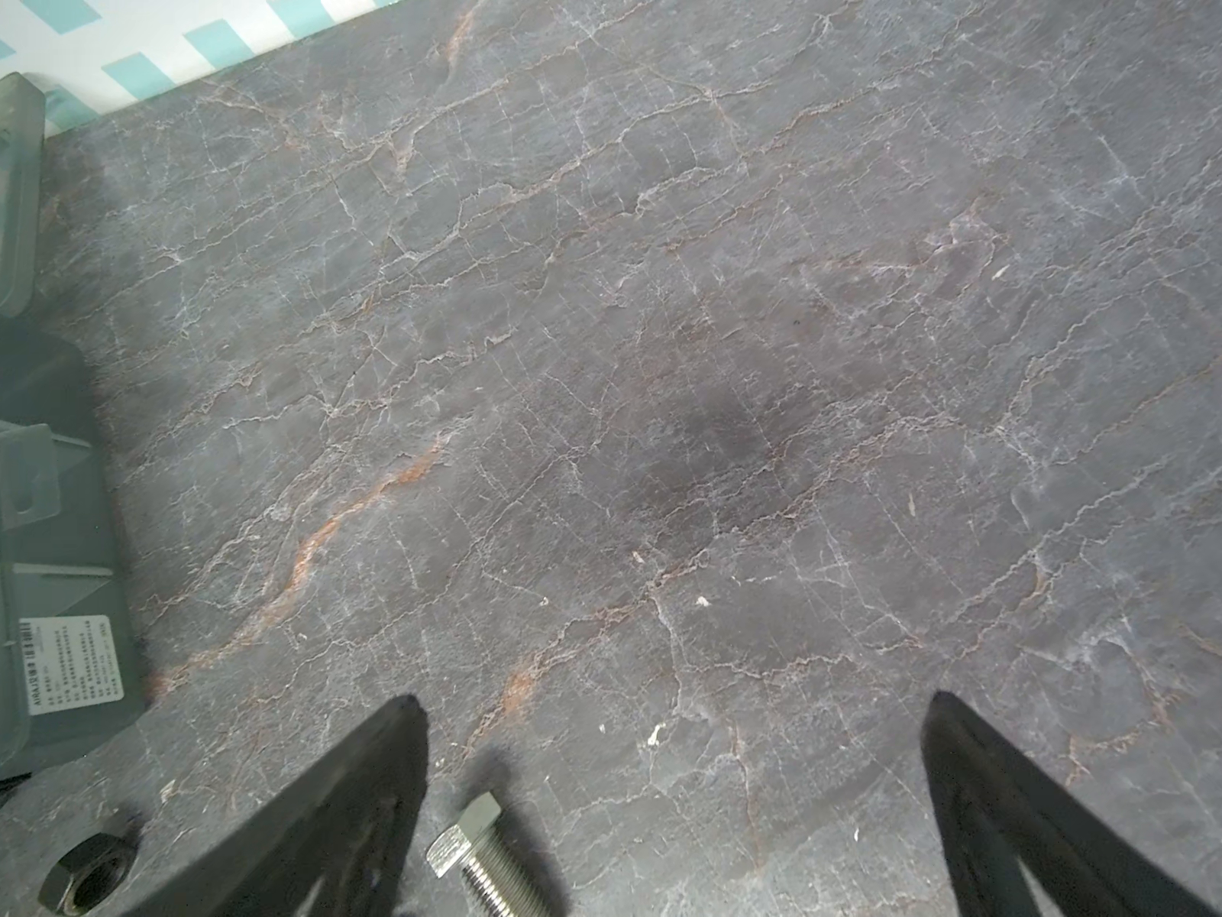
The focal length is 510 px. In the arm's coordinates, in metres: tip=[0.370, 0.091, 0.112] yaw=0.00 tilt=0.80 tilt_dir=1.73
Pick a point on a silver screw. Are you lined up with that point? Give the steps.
Silver screw: pixel (466, 845)
Spot straight below the gripper: (715, 675)
Gap right in the image ≈ -0.082 m
Gap up in the image ≈ -0.047 m
Image right, in the arm's axes = (cos(yaw), sin(yaw)) = (cos(0.00), sin(0.00)) = (1.000, 0.000)
Image up, in the arm's axes = (-sin(yaw), cos(yaw)) = (0.000, 1.000)
Move = gap right × image right + gap up × image up = -0.082 × (1.000, 0.000) + (-0.047) × (0.000, 1.000) = (-0.082, -0.047) m
Target = tip + move = (0.370, 0.091) + (-0.082, -0.047) = (0.288, 0.044) m
Length of the move = √((-0.082)² + (-0.047)²) = 0.095 m
Lined up (within 0.02 m)? 0.095 ≥ 0.02, so no
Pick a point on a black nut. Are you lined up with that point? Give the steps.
Black nut: pixel (88, 873)
Spot straight below the gripper: (715, 675)
Gap right in the image ≈ -0.235 m
Gap up in the image ≈ -0.064 m
Image right, in the arm's axes = (cos(yaw), sin(yaw)) = (cos(0.00), sin(0.00)) = (1.000, 0.000)
Image up, in the arm's axes = (-sin(yaw), cos(yaw)) = (0.000, 1.000)
Move = gap right × image right + gap up × image up = -0.235 × (1.000, 0.000) + (-0.064) × (0.000, 1.000) = (-0.235, -0.064) m
Target = tip + move = (0.370, 0.091) + (-0.235, -0.064) = (0.135, 0.027) m
Length of the move = √((-0.235)² + (-0.064)²) = 0.244 m
Lined up (within 0.02 m)? 0.244 ≥ 0.02, so no
